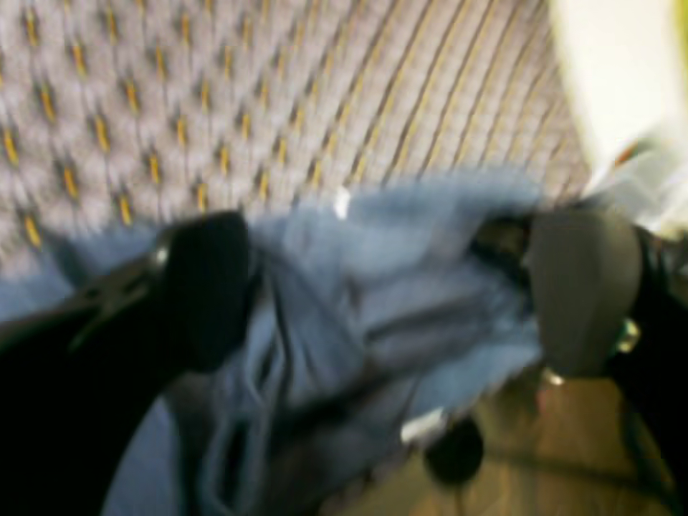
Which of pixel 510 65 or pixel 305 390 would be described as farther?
pixel 510 65

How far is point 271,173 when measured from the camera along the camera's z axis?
252mm

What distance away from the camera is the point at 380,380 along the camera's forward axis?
243mm

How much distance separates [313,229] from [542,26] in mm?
370

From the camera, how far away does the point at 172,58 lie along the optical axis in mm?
241

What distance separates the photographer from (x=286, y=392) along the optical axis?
0.22 meters

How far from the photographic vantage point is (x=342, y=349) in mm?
237

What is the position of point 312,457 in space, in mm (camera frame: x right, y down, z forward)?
(-17, 111, 219)

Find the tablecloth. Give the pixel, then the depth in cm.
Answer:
[141,107], 23.0 cm

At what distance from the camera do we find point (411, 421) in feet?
0.80

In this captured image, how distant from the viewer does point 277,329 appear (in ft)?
0.74

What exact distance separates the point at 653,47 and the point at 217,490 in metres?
0.74

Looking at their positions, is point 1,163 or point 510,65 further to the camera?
point 510,65

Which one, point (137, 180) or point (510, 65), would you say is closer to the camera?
point (137, 180)

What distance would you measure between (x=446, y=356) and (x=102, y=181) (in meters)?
0.23

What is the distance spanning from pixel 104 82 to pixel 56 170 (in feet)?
0.18

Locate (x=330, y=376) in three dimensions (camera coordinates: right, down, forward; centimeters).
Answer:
(-0.7, 7.0, 23.1)

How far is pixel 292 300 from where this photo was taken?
0.23 metres
